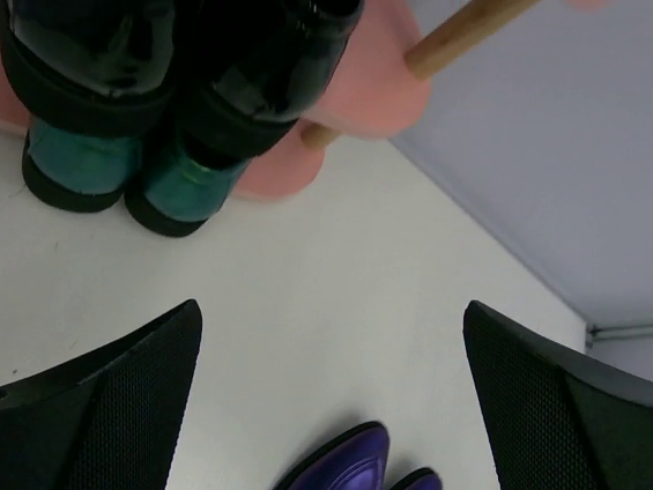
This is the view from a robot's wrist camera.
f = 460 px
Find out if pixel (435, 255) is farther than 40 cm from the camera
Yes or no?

yes

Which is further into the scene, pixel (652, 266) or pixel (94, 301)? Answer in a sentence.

That's pixel (652, 266).

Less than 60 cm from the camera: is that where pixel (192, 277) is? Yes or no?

yes

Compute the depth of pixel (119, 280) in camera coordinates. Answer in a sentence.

That's 39.6 cm.

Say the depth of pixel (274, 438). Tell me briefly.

Close to 43.6 cm.

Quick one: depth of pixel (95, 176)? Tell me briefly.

32.9 cm, roughly.

